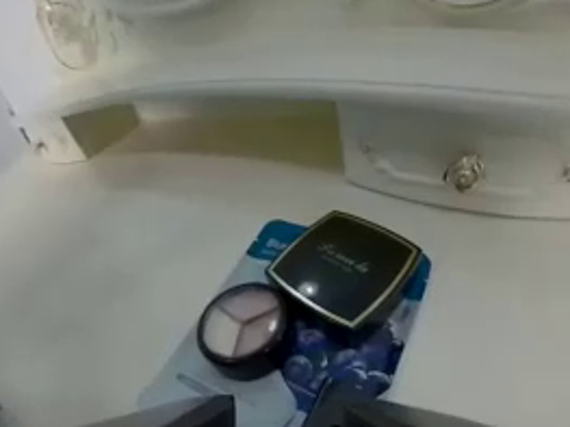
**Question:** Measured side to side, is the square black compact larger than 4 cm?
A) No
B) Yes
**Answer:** B)

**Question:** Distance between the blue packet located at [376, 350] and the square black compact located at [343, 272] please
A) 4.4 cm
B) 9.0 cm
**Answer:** A)

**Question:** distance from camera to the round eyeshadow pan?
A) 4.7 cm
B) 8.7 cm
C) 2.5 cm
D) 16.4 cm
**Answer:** D)

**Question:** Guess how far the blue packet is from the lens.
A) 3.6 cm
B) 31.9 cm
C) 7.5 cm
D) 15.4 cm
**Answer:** D)

